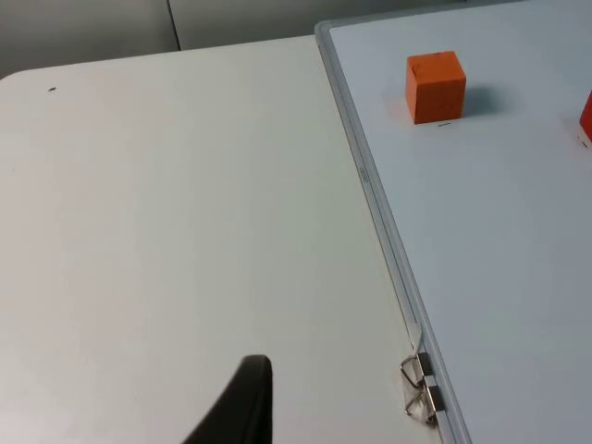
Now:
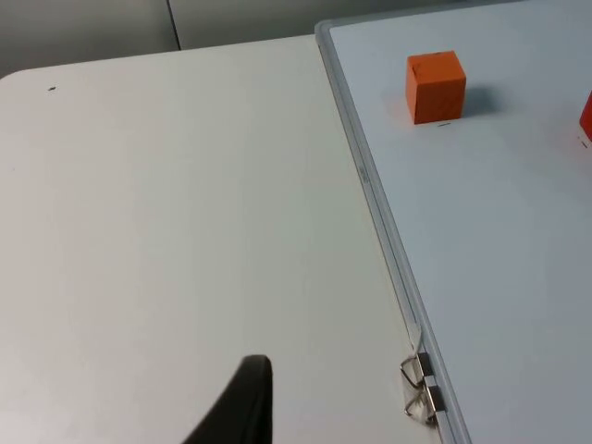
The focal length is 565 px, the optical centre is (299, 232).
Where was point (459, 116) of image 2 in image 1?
[459, 116]
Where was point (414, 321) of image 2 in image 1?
[415, 321]
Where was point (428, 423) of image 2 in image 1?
[428, 422]
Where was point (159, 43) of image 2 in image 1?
[159, 44]
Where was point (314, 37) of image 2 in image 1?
[313, 37]
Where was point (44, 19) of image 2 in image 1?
[44, 20]
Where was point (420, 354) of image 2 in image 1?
[420, 354]
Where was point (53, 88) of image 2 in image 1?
[53, 88]
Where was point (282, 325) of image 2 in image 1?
[282, 325]
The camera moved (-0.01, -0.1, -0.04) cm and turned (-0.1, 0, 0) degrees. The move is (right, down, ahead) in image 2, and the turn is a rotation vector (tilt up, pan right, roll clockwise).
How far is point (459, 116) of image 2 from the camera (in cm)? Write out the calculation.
In image 1: (459, 116)
Lens distortion: small
With the camera's turn undone = (459, 116) rotated by (0.1, 0, 0) degrees = (459, 115)
Parallax in y = 115 − 116 = -1 px, too small to triangulate
Estimated depth ≈ 59.9 cm
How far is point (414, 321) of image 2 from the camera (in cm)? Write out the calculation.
In image 1: (415, 321)
Lens distortion: small
With the camera's turn undone = (415, 321) rotated by (0.1, 0, 0) degrees = (415, 320)
Parallax in x = 415 − 414 = 1 px, too small to triangulate
Estimated depth ≈ 44.8 cm
